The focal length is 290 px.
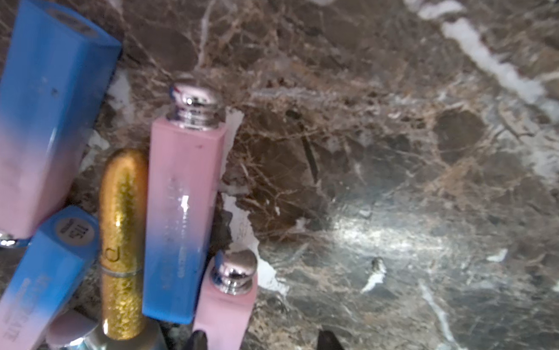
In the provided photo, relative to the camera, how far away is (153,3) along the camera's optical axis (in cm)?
8.6

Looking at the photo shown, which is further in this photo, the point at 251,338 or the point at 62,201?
the point at 251,338

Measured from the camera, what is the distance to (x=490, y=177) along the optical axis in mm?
104

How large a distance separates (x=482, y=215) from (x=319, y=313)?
0.073 metres

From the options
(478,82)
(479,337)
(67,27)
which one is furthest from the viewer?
(479,337)

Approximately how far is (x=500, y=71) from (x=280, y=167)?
0.241 feet

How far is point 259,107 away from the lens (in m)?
0.096

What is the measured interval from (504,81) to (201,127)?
9.4cm

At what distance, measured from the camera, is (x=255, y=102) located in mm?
96

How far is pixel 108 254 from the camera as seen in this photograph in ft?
0.311

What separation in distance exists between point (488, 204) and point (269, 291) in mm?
89

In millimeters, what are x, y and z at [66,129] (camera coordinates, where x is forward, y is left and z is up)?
(83, 64, 13)

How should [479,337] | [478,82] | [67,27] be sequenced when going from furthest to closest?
1. [479,337]
2. [478,82]
3. [67,27]

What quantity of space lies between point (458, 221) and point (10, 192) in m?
0.154

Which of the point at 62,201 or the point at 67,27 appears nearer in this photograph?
the point at 67,27

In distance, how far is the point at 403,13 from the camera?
3.44 inches

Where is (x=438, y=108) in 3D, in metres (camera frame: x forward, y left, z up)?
(0.096, -0.051, 0.020)

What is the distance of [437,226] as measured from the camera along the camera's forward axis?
0.110m

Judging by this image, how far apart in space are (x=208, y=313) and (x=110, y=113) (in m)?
0.075

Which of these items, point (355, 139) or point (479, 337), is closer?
point (355, 139)

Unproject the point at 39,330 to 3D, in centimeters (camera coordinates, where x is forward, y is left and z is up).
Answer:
(10.6, 9.6, -5.8)

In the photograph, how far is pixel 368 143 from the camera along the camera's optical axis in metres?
0.100

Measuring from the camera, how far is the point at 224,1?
0.283ft
